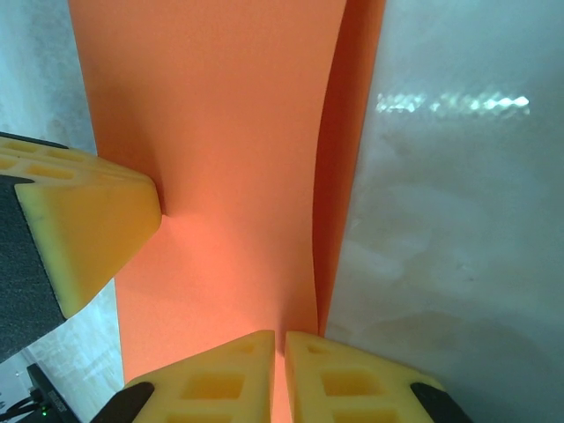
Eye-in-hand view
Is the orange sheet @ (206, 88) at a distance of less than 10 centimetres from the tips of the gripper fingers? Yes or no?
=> yes
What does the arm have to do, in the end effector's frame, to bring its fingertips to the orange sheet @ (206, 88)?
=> left: 1.9 centimetres; up: 6.4 centimetres; forward: 1.9 centimetres
